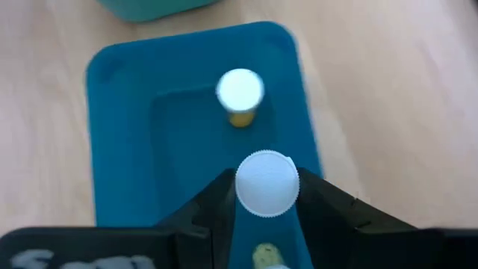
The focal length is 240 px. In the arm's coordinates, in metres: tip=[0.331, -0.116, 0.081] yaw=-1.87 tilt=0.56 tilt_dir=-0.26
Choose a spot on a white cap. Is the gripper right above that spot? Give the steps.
White cap: at (266, 174)
Going straight down, the gripper lands at: (263, 176)
Gap right in the image ≈ 0.000 m
Gap up in the image ≈ 0.000 m
Image right, in the arm's axes = (cos(yaw), sin(yaw)) = (cos(-1.87), sin(-1.87)) = (-0.295, -0.956)
Image up, in the arm's axes = (-sin(yaw), cos(yaw)) = (0.956, -0.295)
Move = gap right × image right + gap up × image up = 0.000 × (-0.295, -0.956) + 0.000 × (0.956, -0.295) = (0.000, 0.000) m
Target = tip + move = (0.331, -0.116) + (0.000, 0.000) = (0.331, -0.116) m
Distance to move = √(0.000² + 0.000²) = 0.000 m
Lined up (within 0.02 m)? 0.000 < 0.02, so yes
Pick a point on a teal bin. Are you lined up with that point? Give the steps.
Teal bin: at (133, 10)
Going straight down, the gripper lands at: (263, 176)
Gap right in the image ≈ -0.099 m
Gap up in the image ≈ 0.133 m
Image right, in the arm's axes = (cos(yaw), sin(yaw)) = (cos(-1.87), sin(-1.87)) = (-0.295, -0.956)
Image up, in the arm's axes = (-sin(yaw), cos(yaw)) = (0.956, -0.295)
Move = gap right × image right + gap up × image up = -0.099 × (-0.295, -0.956) + 0.133 × (0.956, -0.295) = (0.156, 0.055) m
Target = tip + move = (0.331, -0.116) + (0.156, 0.055) = (0.487, -0.061) m
Distance to move = √(0.156² + 0.055²) = 0.165 m
Lined up (within 0.02 m)? 0.165 ≥ 0.02, so no
